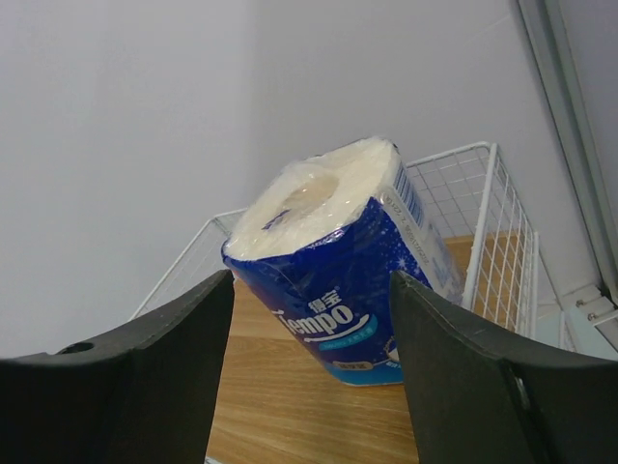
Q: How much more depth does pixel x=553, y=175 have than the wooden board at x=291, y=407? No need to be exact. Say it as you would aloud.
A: Twenty-six centimetres
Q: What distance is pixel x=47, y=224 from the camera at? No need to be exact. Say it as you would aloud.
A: Fifty-two centimetres
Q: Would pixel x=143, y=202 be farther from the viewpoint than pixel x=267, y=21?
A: Yes
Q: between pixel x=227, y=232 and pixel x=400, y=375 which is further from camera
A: Pixel x=227, y=232
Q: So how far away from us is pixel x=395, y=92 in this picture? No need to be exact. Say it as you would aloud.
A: Forty-four centimetres
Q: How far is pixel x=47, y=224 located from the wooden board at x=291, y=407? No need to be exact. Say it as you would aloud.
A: Forty-six centimetres
